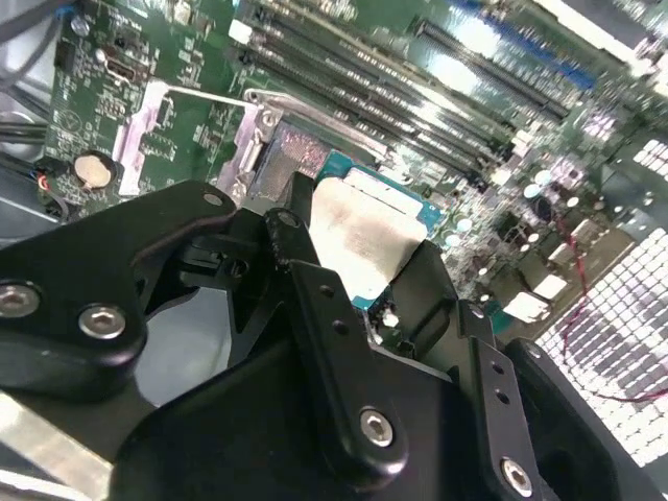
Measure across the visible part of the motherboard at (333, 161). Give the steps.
True size ~ 31.8 cm
Edge pixels: (58, 161), (620, 161)
Size in pixels = 620 - 58 = 562 px
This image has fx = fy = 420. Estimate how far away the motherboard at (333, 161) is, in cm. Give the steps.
Depth = focal length * true size / size in pixels = 420 * 31.8 / 562 = 23.8 cm
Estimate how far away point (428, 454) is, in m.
0.072
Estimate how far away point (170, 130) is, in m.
0.227
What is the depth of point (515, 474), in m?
0.068
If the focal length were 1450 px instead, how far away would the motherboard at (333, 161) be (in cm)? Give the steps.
Depth = focal length * true size / size in pixels = 1450 * 31.8 / 562 = 82.0 cm
